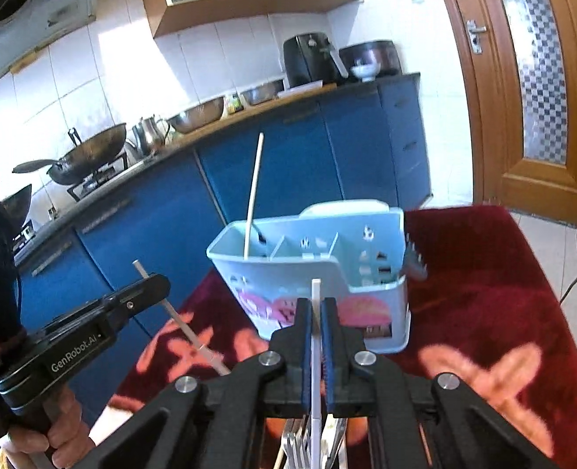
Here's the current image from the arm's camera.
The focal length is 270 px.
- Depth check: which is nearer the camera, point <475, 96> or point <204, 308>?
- point <204, 308>
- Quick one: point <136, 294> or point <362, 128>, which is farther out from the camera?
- point <362, 128>
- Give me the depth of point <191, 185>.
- approx. 69 cm
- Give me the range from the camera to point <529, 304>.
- approx. 22 cm
